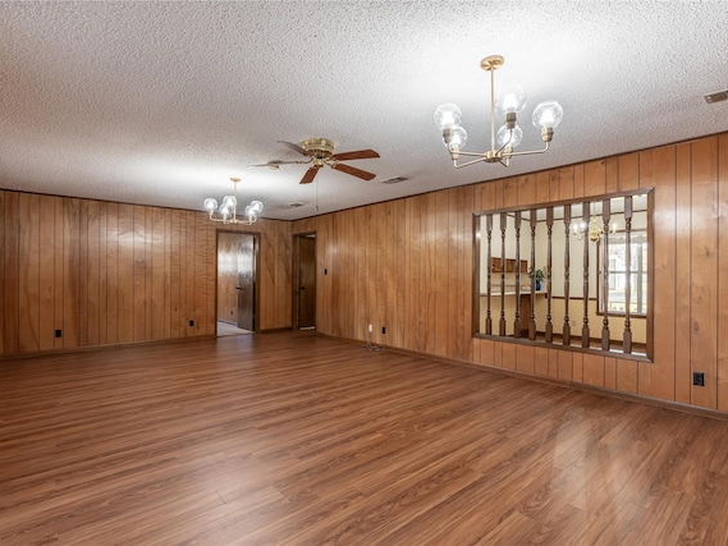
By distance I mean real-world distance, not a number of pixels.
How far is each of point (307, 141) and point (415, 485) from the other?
2.71m

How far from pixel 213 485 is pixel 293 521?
61 cm

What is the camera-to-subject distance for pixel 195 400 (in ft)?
12.1

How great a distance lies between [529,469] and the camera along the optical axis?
7.79 ft

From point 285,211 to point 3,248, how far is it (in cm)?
416

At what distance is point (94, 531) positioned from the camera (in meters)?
1.80

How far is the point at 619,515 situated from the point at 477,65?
253cm

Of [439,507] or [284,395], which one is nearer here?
[439,507]

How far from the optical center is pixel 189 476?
230 cm

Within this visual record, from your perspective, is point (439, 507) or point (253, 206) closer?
point (439, 507)

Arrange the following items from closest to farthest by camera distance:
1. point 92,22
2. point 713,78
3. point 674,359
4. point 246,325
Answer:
point 92,22 < point 713,78 < point 674,359 < point 246,325

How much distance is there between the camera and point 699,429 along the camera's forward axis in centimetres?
302

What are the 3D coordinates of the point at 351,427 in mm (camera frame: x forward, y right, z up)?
(3037, -99, -1222)

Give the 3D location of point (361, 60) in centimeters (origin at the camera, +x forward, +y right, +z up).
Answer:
(220, -1, 121)

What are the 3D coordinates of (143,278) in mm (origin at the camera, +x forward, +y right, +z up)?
(6721, -3806, -88)

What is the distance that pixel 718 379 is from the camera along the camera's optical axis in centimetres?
324

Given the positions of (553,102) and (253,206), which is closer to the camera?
(553,102)

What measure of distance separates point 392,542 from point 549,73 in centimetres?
269

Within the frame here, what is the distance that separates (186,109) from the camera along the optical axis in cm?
285

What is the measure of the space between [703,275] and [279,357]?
5.00m

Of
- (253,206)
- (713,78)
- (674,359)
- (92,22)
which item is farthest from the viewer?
(253,206)

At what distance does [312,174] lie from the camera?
3.67 meters

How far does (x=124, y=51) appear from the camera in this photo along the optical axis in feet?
6.98
